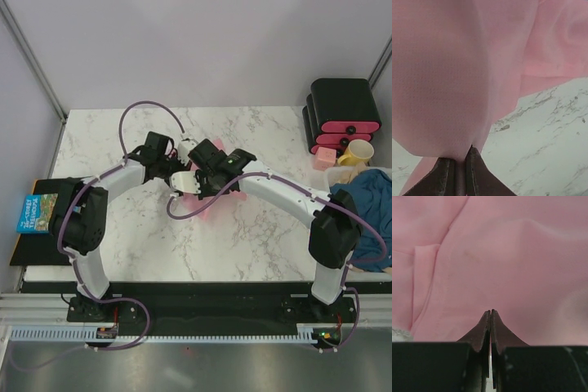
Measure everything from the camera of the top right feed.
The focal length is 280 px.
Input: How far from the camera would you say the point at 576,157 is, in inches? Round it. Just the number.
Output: 20
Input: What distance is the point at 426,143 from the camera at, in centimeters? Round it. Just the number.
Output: 14
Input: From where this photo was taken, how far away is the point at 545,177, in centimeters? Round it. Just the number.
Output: 48
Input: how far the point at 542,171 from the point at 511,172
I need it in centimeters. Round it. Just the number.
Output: 7
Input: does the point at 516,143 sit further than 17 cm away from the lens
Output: yes
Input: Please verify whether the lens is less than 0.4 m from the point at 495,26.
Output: yes
